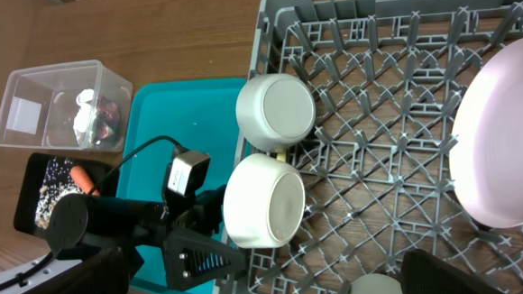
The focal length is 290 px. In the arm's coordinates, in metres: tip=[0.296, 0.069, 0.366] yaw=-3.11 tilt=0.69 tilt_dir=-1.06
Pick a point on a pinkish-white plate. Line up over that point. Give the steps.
Pinkish-white plate: at (502, 154)
Where the gripper would land: (354, 220)
Gap right in the picture ~ 0.161 m
Gap up in the picture ~ 0.074 m
Picture right, in the arm's axes = (cos(yaw), sin(yaw)) = (cos(-3.11), sin(-3.11)) = (-1.000, -0.032)
Picture up, in the arm's axes = (-sin(yaw), cos(yaw)) = (0.032, -1.000)
Move = gap right * picture right + gap up * picture up = 0.161 * (-1.000, -0.032) + 0.074 * (0.032, -1.000) = (-0.159, -0.079) m
Goal = tip + move = (0.296, 0.069) + (-0.159, -0.079) = (0.137, -0.010) m
Distance to move = sqrt((-0.159)**2 + (-0.079)**2) = 0.178 m
Already lined up (within 0.02 m)? 0.178 >= 0.02, so no
